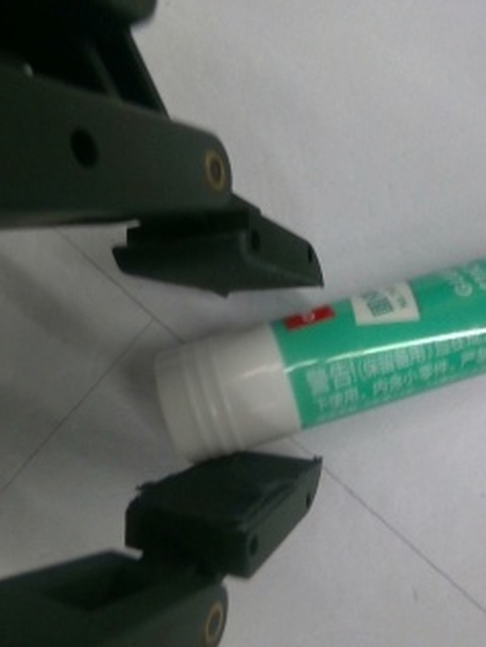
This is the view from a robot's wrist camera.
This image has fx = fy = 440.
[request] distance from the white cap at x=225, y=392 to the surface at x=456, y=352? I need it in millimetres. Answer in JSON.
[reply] {"answer_mm": 46}
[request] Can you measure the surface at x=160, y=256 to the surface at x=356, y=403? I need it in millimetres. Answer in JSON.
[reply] {"answer_mm": 48}
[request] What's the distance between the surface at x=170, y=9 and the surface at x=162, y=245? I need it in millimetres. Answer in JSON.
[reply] {"answer_mm": 80}
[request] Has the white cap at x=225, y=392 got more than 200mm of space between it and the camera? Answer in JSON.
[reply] {"answer": false}
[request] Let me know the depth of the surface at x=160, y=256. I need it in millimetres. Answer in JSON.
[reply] {"answer_mm": 76}
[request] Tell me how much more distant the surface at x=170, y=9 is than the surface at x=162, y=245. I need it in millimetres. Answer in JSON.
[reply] {"answer_mm": 42}
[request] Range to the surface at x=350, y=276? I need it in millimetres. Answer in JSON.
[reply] {"answer_mm": 112}
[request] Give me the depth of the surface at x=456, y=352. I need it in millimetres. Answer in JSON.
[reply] {"answer_mm": 87}
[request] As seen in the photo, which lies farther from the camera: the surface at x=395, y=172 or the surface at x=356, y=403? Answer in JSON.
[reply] {"answer": "surface at x=395, y=172"}
